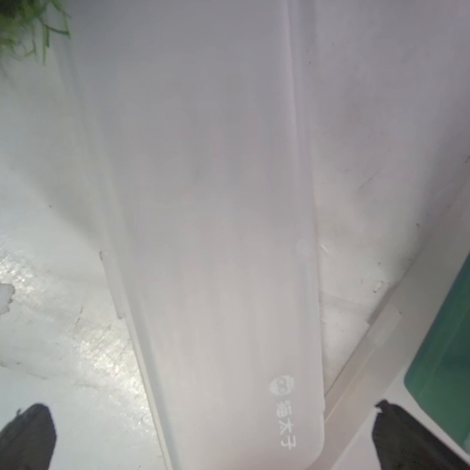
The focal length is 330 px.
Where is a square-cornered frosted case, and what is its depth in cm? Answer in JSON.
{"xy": [180, 63], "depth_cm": 11.3}
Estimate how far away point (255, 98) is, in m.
0.12
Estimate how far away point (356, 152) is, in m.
0.13
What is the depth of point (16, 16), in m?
0.10
